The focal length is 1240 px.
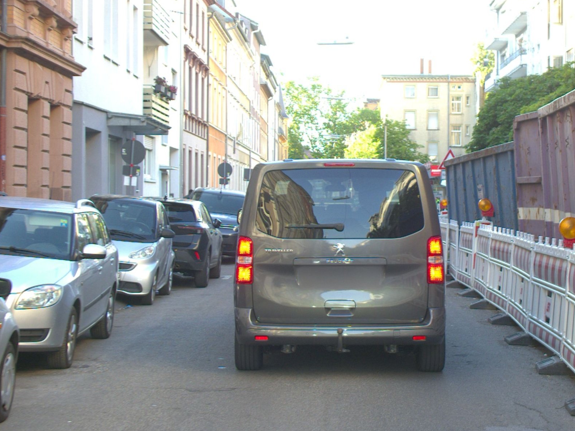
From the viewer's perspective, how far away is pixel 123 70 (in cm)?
3252

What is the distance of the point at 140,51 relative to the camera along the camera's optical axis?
3571cm

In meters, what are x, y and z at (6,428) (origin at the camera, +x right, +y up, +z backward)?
(-1.90, -1.43, -8.38)

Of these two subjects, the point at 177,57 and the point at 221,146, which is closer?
the point at 177,57

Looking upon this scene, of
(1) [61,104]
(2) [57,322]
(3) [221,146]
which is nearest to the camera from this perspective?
(2) [57,322]

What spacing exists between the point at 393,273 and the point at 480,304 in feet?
29.3

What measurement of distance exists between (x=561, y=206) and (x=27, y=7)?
1110 cm

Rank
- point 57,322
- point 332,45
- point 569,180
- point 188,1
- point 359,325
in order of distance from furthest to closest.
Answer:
point 188,1 > point 332,45 > point 569,180 > point 57,322 > point 359,325

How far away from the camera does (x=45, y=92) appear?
23.1 meters

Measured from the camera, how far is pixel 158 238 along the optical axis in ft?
60.5

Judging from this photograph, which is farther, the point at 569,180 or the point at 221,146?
the point at 221,146

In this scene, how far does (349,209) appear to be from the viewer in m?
10.2

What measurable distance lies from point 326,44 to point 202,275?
22.8m

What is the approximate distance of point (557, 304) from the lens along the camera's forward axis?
12262mm

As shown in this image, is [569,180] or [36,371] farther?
[569,180]

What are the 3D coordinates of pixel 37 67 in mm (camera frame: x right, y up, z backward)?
(-4534, 2668, -22444)

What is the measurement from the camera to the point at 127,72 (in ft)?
109

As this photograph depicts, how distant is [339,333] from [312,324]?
0.23 metres

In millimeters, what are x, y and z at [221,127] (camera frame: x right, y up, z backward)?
(-3206, 4296, -60745)

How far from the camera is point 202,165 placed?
173 ft

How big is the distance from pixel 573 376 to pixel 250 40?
66685mm

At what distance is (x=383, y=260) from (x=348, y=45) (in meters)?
33.8

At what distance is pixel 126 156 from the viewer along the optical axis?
32.2m
